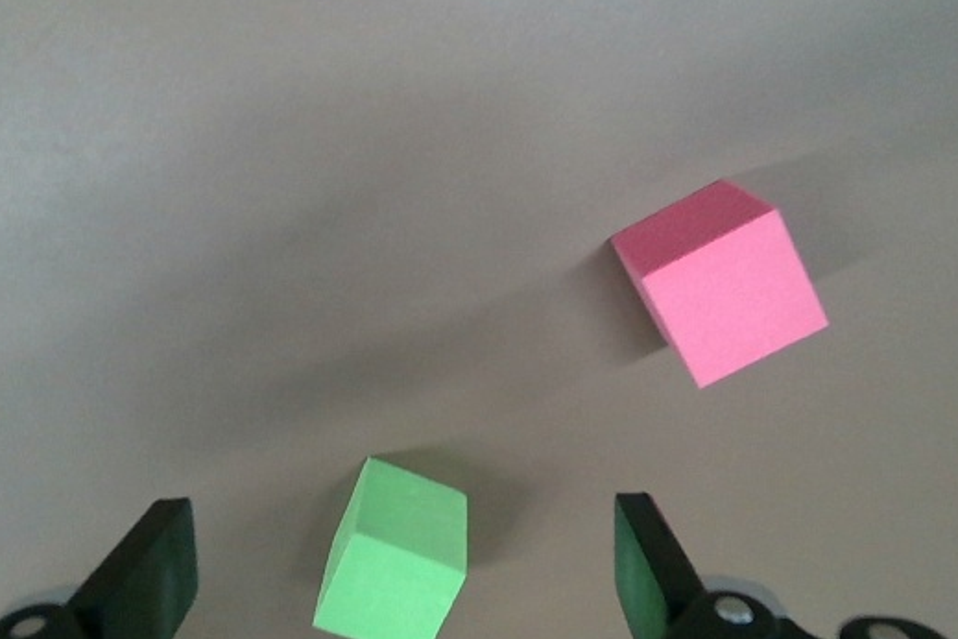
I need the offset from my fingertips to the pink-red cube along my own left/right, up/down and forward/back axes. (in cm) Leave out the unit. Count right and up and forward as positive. 11.8, 3.5, 12.9
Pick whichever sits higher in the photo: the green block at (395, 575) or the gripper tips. the gripper tips
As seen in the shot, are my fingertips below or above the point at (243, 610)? above
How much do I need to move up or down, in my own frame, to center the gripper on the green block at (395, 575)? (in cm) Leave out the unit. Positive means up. -11.4
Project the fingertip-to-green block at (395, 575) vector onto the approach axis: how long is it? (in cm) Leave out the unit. 15.7
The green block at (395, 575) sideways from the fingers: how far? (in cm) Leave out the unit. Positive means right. -1.5
